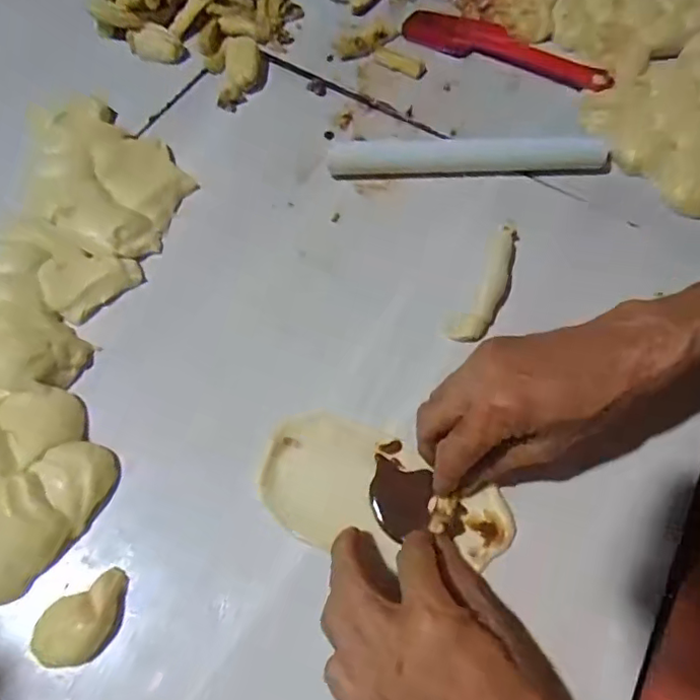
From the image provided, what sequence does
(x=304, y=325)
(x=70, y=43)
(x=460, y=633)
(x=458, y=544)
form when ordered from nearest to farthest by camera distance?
(x=460, y=633) → (x=458, y=544) → (x=304, y=325) → (x=70, y=43)

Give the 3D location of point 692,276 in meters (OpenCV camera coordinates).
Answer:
(0.283, -0.061, 0.468)

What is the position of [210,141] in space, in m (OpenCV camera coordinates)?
(-0.118, -0.177, 0.480)

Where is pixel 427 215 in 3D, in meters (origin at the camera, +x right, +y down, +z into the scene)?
(0.063, -0.110, 0.462)

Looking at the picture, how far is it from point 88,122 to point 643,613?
526 millimetres

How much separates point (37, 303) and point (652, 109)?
20.77 inches

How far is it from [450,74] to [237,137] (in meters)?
0.211

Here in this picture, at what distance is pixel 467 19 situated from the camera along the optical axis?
21.84 inches

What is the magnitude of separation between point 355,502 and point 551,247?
0.273 m

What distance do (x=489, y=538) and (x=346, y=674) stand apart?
118 mm

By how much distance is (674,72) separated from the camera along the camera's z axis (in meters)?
0.522

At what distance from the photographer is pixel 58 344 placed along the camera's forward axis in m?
0.370

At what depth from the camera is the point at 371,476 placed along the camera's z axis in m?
0.362

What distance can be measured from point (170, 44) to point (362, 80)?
0.587ft

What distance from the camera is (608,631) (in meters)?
0.399

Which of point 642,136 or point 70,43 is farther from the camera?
point 70,43

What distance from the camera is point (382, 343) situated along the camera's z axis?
45.4cm

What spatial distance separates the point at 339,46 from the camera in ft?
1.759

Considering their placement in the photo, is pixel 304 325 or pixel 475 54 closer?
pixel 304 325

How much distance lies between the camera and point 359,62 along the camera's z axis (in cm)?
52.5

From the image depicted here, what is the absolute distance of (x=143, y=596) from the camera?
386 millimetres

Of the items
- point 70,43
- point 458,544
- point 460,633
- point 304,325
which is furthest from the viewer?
point 70,43

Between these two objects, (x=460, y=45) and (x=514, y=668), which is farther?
(x=460, y=45)
